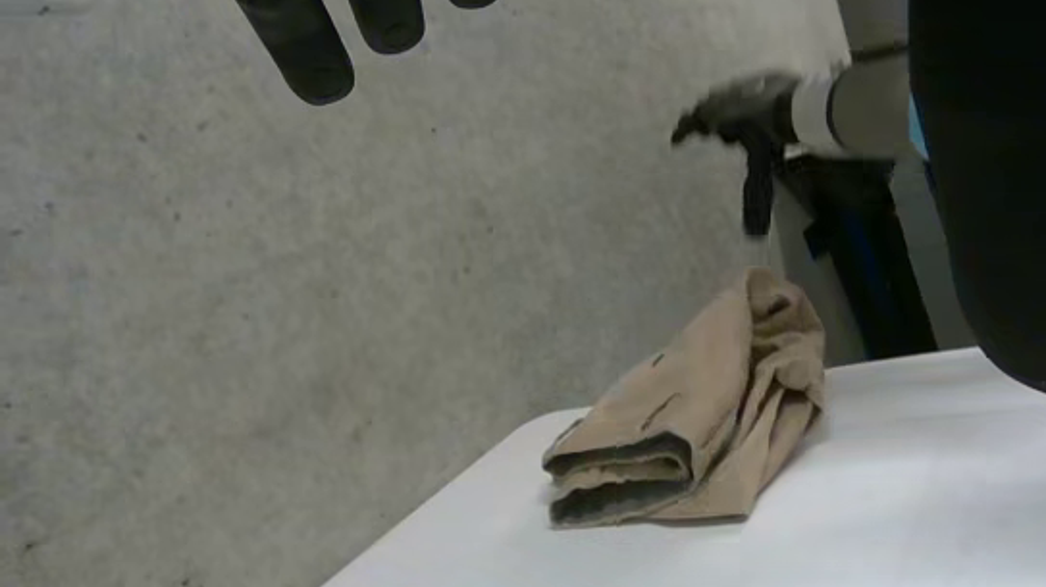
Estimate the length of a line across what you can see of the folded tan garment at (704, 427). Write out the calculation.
Real size ≈ 25.3 cm
Edges: (598, 526), (819, 322)
Size in pixels = √((819 - 598)² + (526 - 322)²) = 301 px
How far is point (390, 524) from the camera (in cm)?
79.0
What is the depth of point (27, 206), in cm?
59.4
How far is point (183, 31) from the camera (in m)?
0.725
